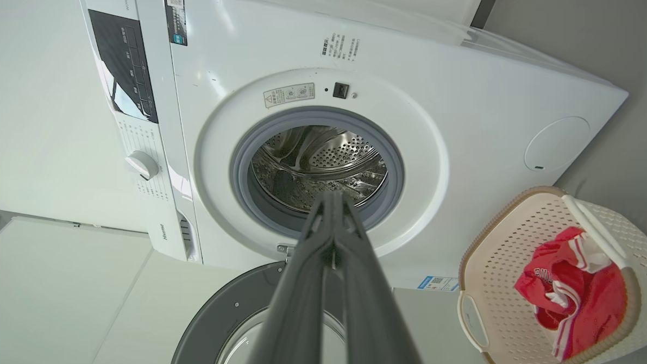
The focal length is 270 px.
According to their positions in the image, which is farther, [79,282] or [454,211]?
[79,282]

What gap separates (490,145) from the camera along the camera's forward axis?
463mm

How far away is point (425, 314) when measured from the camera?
994 mm

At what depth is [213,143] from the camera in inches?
19.13

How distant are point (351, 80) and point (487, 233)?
15.88 inches

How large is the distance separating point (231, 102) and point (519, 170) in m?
0.532

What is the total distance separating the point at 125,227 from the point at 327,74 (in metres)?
1.568

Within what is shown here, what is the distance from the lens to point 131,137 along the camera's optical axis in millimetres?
472

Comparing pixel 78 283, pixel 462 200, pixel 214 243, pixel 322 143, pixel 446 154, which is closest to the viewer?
pixel 446 154

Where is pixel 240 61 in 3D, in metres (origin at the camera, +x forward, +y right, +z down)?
(0.380, -0.116, -0.168)

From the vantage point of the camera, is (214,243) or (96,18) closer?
(96,18)

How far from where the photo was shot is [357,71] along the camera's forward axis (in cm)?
39.3

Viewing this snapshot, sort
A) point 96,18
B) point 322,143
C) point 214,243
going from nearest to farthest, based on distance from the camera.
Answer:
point 96,18 < point 214,243 < point 322,143

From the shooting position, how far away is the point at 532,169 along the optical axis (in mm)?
496

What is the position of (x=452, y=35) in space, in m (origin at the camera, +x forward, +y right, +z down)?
(0.435, 0.209, -0.239)

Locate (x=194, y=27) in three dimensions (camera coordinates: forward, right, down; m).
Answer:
(0.355, -0.170, -0.203)

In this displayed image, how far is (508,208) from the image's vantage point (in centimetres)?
48.0

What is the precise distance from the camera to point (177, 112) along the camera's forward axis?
1.430ft

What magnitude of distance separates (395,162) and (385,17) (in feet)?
0.798

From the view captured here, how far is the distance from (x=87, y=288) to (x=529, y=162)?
5.613 feet

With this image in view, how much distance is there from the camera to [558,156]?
0.478m

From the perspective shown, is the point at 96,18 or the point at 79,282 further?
the point at 79,282

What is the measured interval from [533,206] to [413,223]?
231mm
